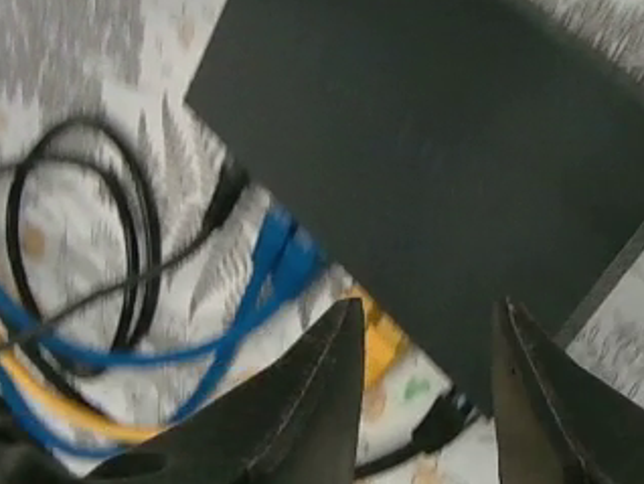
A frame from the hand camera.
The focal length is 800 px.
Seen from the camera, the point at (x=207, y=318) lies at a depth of 0.343 meters.
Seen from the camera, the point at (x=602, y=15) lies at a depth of 0.211 meters.
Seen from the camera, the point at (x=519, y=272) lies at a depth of 0.212 meters.
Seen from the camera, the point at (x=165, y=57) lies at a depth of 0.340 meters.
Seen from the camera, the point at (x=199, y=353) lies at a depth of 0.337 meters.
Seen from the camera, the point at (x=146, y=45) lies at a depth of 0.347 meters.
